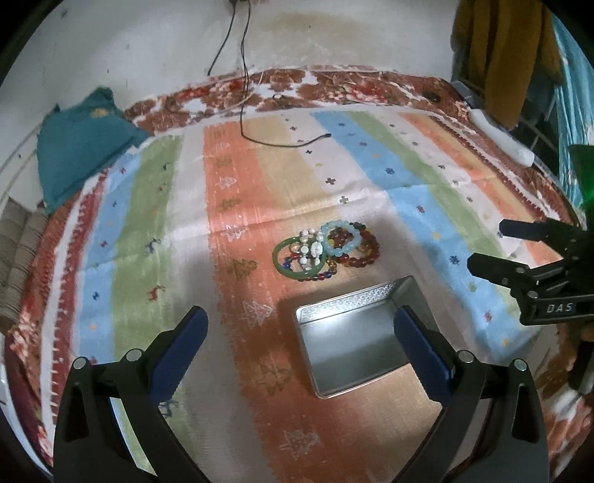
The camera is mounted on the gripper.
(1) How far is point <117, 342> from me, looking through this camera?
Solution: 22.3 cm
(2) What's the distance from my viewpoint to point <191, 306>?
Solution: 26.8 cm
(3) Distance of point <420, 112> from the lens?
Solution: 73.0 cm
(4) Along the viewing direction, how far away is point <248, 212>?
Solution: 36.8 cm
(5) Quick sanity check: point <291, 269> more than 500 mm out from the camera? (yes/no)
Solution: No
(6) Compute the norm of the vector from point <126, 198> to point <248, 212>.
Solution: 30.2 cm
